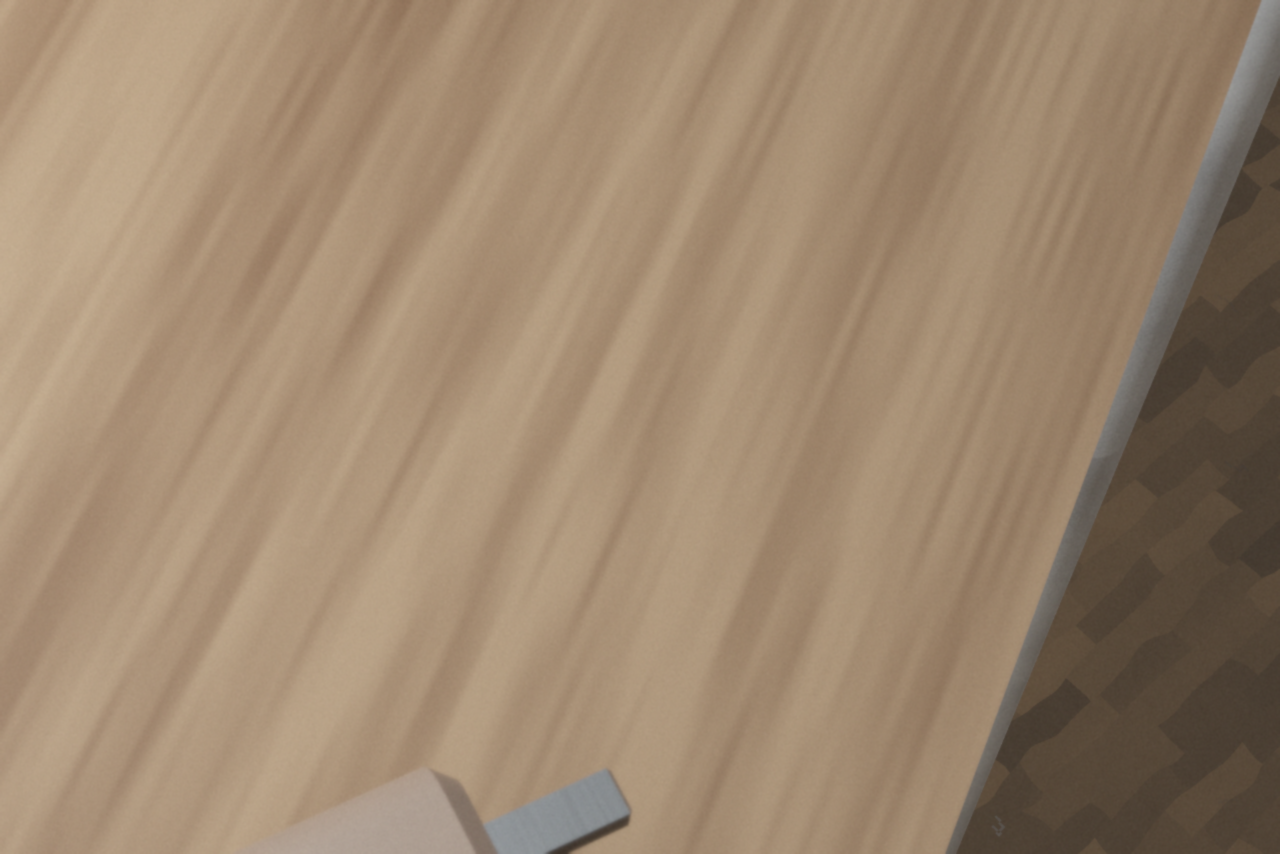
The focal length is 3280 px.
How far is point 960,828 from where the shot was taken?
96.8cm

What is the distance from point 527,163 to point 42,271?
0.214 feet

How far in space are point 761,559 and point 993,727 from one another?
49.6 centimetres

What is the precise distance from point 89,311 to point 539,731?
8.2 cm

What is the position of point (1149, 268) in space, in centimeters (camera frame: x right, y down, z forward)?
(6.8, -2.1, 43.4)

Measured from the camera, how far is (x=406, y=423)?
41.7 centimetres

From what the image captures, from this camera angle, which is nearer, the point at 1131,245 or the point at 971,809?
the point at 1131,245

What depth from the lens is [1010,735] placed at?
3.457 ft

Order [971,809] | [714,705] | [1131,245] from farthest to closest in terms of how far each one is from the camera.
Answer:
[971,809], [1131,245], [714,705]

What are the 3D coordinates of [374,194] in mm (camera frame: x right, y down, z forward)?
(-35, -31, 432)

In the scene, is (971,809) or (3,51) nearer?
(3,51)

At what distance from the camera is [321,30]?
1.457 ft

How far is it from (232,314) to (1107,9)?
12.9cm

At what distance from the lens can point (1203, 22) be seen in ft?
1.49

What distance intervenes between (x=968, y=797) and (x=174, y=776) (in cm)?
57.4

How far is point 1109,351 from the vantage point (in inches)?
16.86

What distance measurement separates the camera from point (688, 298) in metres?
0.43

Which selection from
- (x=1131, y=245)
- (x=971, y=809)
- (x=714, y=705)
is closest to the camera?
(x=714, y=705)

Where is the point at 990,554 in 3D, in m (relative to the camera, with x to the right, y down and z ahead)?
(0.044, 0.016, 0.413)

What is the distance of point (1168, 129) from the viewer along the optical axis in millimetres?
445

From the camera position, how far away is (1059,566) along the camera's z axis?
2.642 feet

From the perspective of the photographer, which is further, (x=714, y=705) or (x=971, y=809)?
(x=971, y=809)
